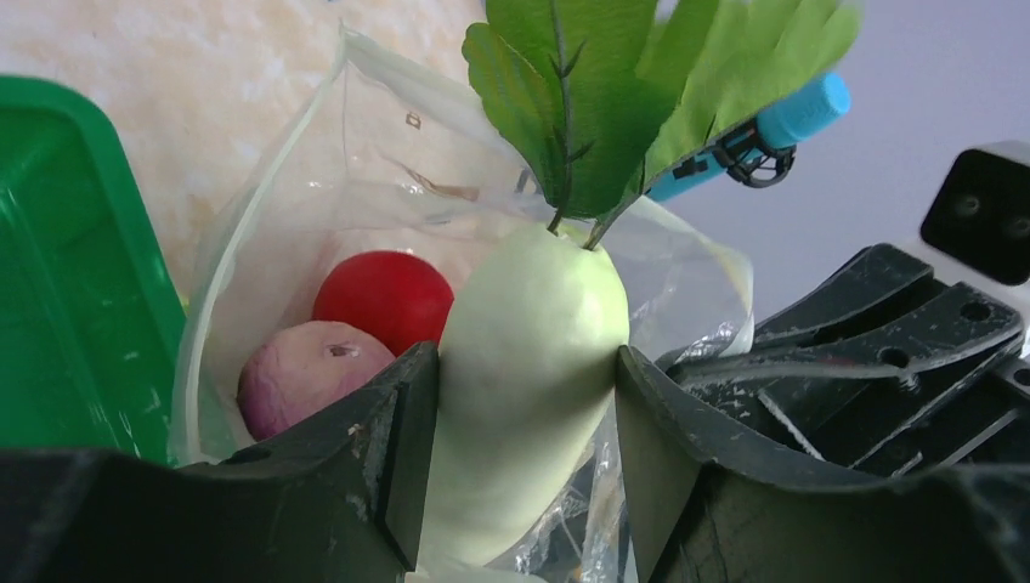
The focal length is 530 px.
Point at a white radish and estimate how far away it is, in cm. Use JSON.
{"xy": [538, 321], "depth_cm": 12.9}
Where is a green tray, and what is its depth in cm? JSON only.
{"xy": [91, 310], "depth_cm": 20.6}
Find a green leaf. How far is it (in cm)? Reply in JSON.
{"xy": [777, 41], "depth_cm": 12.6}
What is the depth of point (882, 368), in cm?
16.2
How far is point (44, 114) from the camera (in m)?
0.180
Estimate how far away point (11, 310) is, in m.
0.202
